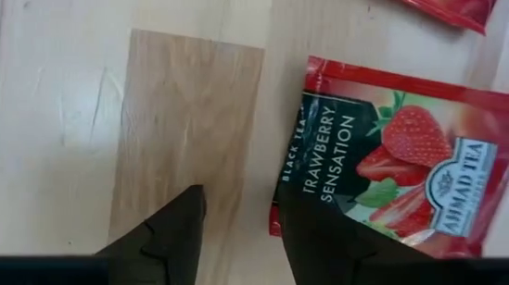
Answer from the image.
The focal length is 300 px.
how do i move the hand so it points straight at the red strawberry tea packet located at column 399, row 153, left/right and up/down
0.049 m right and 0.021 m up.

